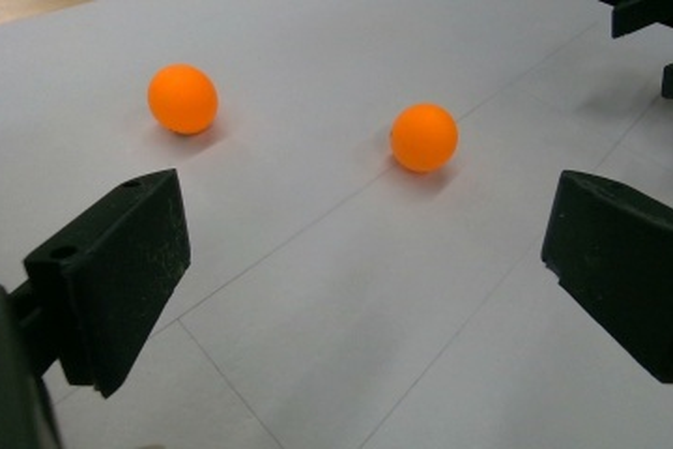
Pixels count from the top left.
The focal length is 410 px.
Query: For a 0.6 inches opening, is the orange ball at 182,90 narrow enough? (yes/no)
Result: No.
